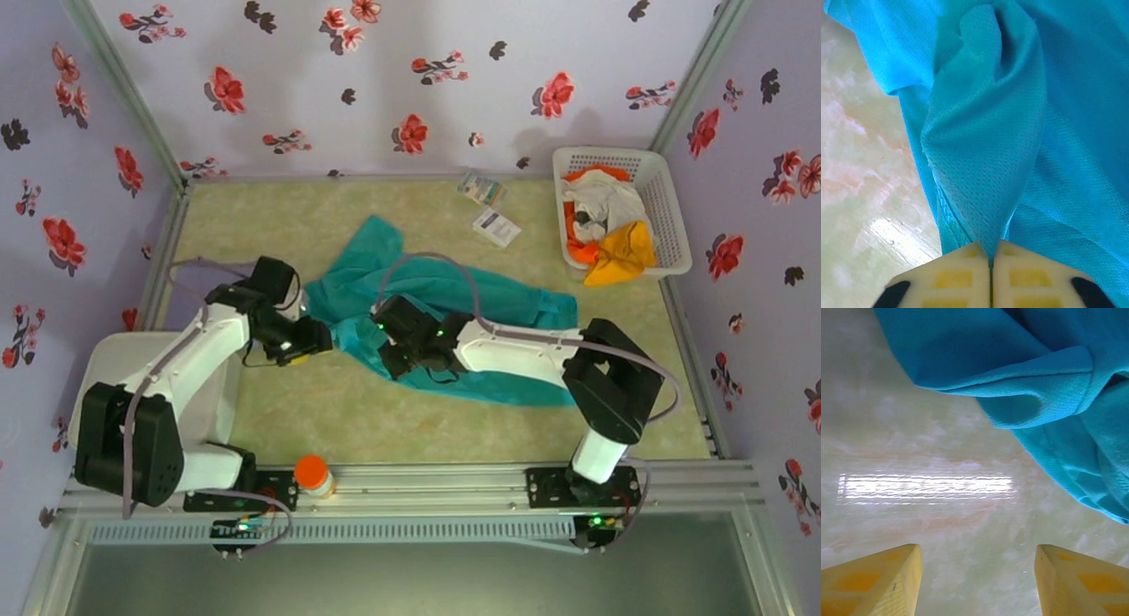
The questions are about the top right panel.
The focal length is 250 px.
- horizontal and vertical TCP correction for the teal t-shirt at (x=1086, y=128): 0.053m right / 0.028m up
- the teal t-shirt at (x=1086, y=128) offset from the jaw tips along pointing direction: 0.060m
